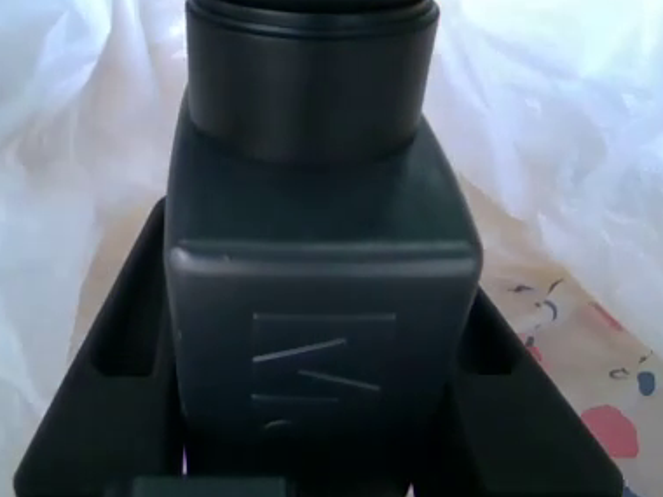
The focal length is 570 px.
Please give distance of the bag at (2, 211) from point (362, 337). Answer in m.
0.108 m
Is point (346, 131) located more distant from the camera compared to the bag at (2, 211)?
No
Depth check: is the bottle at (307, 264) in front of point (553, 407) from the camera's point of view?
Yes
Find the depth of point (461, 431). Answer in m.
0.076 m
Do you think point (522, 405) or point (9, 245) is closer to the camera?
Point (522, 405)
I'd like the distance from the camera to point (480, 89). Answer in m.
0.183 m
